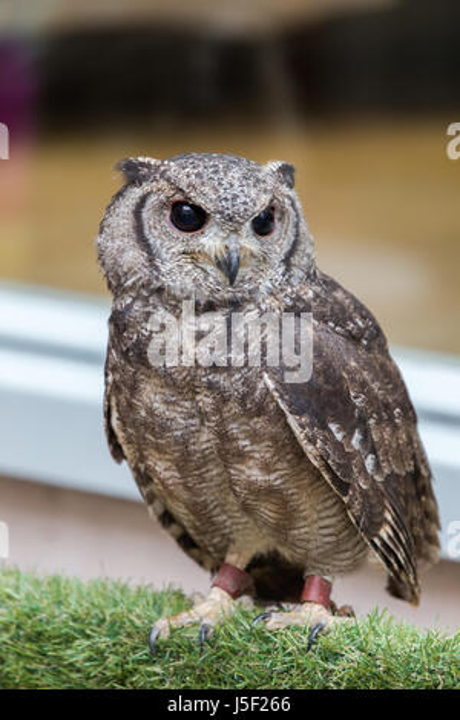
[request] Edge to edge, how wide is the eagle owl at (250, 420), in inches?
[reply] About 8.7 in.
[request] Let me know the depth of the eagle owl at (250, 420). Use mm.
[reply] Around 1300 mm.
